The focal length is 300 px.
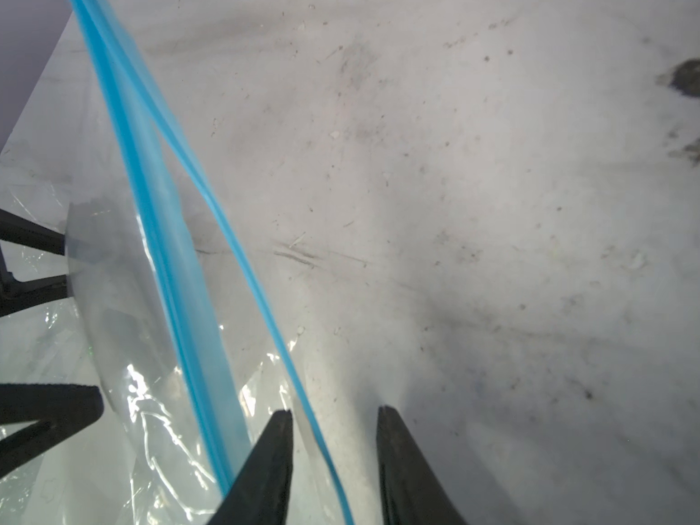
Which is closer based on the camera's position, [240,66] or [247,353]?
[247,353]

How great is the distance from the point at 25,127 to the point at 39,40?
10.6 centimetres

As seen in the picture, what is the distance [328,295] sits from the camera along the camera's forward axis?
126 millimetres

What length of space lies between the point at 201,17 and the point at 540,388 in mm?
274

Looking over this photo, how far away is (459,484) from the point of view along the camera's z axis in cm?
9.9

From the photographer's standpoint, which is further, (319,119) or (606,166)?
(319,119)

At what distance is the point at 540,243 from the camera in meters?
0.10

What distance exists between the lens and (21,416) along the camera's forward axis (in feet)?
0.33

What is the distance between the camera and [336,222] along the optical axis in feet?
0.43

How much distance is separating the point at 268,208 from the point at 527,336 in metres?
0.12

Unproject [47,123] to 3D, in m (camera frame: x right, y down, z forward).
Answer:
(-0.324, -0.139, 0.300)

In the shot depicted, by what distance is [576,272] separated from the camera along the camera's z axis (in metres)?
0.09

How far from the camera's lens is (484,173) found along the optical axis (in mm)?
108

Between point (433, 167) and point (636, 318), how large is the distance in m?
0.07

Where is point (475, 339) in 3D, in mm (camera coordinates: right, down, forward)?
(40, 23, 102)

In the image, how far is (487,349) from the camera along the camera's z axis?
0.10 m

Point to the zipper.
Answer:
[162, 251]

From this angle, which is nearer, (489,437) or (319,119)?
(489,437)
